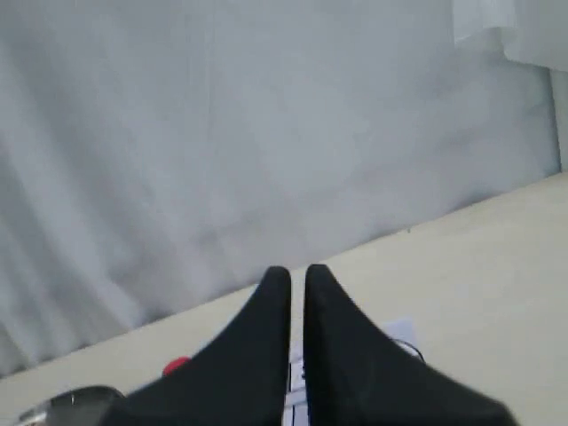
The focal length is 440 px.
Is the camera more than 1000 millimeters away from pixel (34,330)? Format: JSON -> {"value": false}
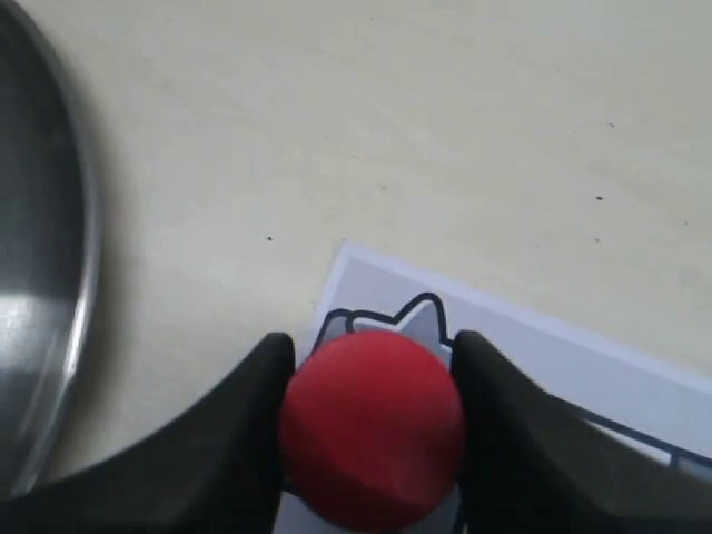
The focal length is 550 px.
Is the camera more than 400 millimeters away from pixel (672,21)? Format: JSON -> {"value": false}
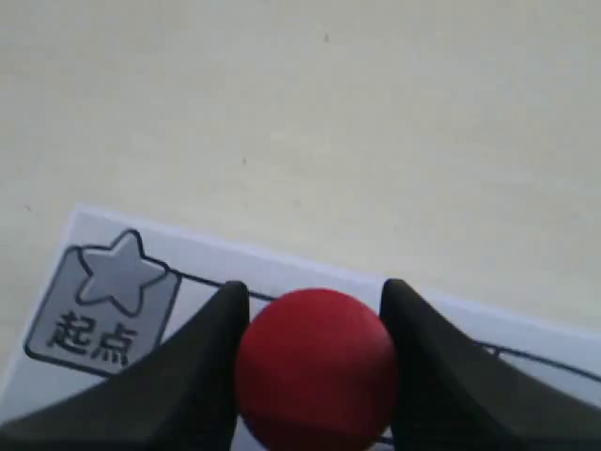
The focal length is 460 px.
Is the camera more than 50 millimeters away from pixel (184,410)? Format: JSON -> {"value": true}
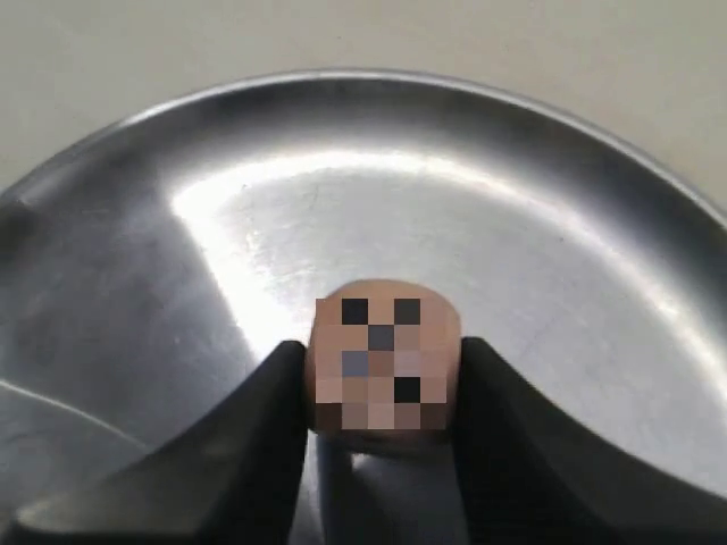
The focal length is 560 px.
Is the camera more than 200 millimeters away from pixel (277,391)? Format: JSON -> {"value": false}
